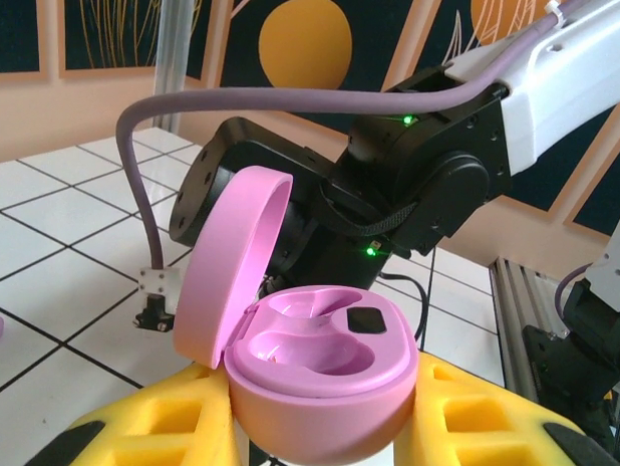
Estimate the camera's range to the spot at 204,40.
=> 30.0 inches.
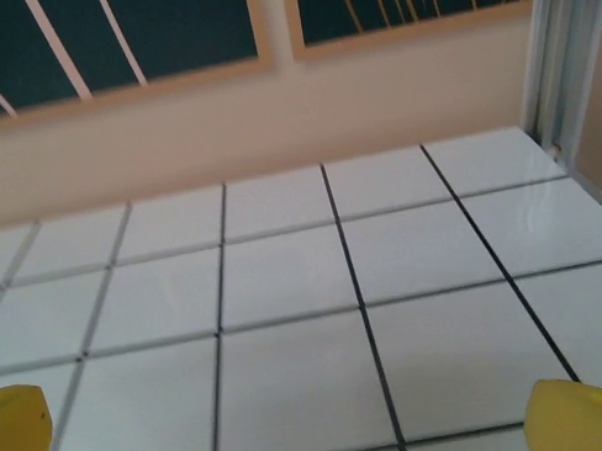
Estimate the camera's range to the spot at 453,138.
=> 19.3 inches.
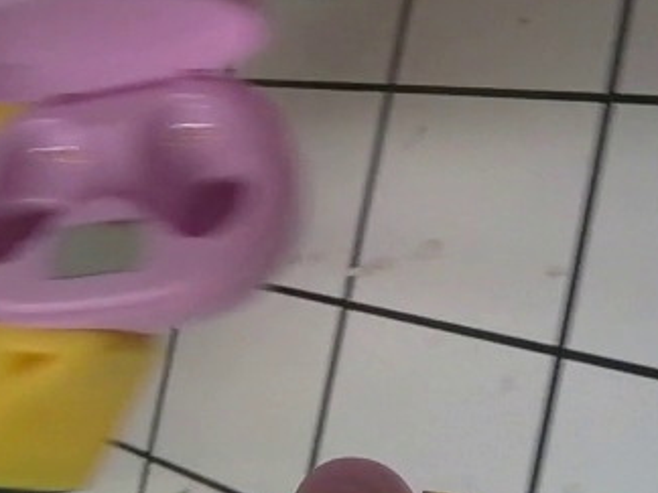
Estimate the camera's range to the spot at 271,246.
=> 4.5 inches.
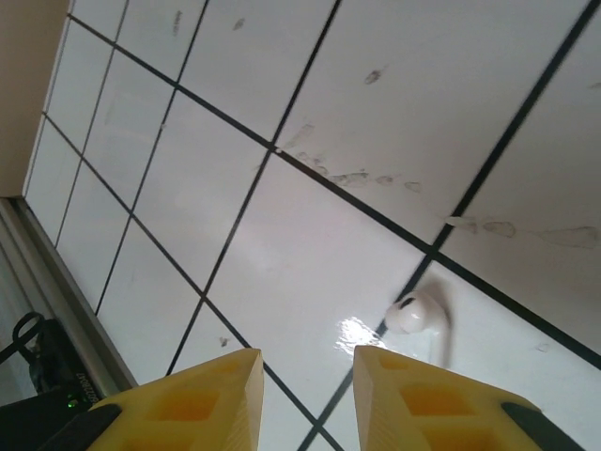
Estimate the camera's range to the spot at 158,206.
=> 10.1 inches.
